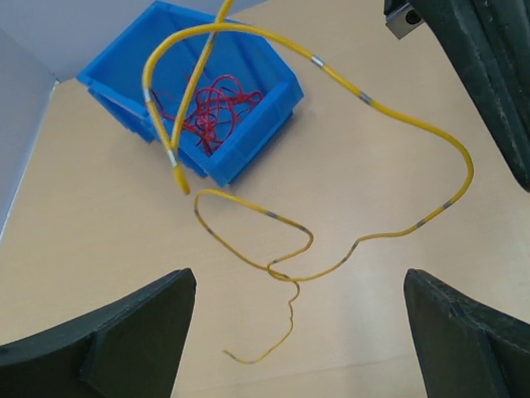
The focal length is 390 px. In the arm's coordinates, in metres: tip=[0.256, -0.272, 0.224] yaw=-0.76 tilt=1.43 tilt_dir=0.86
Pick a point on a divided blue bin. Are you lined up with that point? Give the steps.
Divided blue bin: pixel (245, 56)
Where the gripper would land if lowered straight down: (394, 376)
Gap right in the image: about -0.123 m
Gap up in the image: about 0.352 m
Image right, in the arm's axes = (cos(yaw), sin(yaw)) = (cos(-0.76), sin(-0.76)) = (0.725, -0.689)
Image up, in the arm's axes = (-sin(yaw), cos(yaw)) = (0.689, 0.725)
Move = gap right * image right + gap up * image up = -0.123 * (0.725, -0.689) + 0.352 * (0.689, 0.725) = (0.153, 0.340) m
Target = tip + move = (0.256, -0.272) + (0.153, 0.340) = (0.409, 0.068) m
Distance to move = sqrt(0.153^2 + 0.340^2) = 0.373 m
Lined up (within 0.02 m)? 0.373 >= 0.02, so no
